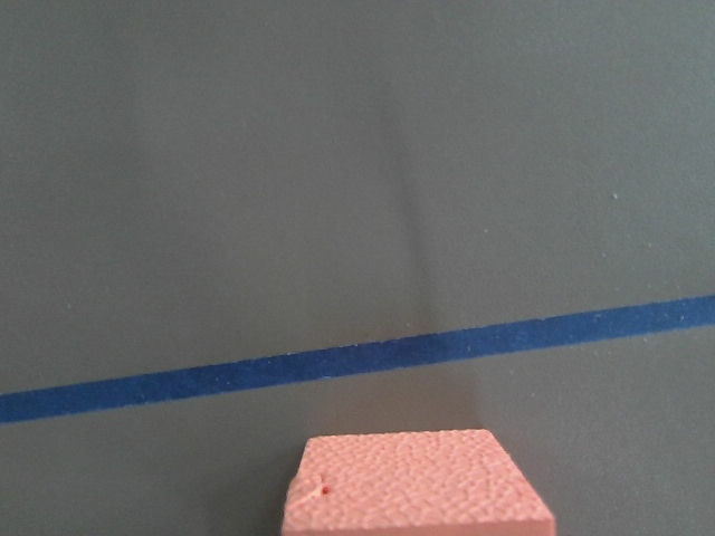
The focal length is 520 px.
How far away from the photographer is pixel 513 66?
17.0 cm

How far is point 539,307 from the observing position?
170 mm

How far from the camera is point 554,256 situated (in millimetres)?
170

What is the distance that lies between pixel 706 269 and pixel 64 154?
0.707 ft

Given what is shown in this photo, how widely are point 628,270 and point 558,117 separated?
55mm

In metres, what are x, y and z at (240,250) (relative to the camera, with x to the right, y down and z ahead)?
(-0.039, -0.006, 0.172)

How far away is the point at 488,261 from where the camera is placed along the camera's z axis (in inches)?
6.70

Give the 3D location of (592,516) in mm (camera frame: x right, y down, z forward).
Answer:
(77, 81, 169)

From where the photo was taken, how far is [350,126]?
171 millimetres

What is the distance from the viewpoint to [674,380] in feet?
0.555

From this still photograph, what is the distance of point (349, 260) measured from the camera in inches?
6.74

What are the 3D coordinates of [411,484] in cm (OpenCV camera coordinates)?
(1.4, 5.4, 13.0)

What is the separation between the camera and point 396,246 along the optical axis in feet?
0.560

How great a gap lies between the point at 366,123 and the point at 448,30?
0.040 m

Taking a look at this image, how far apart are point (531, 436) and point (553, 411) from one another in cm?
1.1

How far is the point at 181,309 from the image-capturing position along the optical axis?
172 mm

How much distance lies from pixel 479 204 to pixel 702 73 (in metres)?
0.085

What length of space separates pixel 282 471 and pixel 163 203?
97 mm
